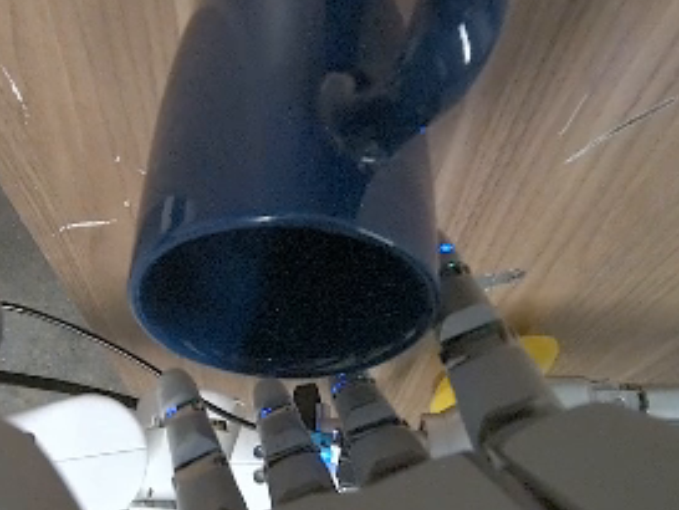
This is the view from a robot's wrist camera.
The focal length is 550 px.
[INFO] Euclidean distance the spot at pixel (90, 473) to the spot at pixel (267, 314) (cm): 16.4
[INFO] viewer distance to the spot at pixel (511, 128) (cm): 24.8
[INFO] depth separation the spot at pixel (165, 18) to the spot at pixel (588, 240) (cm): 11.1
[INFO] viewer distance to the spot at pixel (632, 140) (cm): 25.7
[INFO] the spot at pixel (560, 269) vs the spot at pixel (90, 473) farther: spot at pixel (560, 269)
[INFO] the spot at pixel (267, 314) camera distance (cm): 18.4
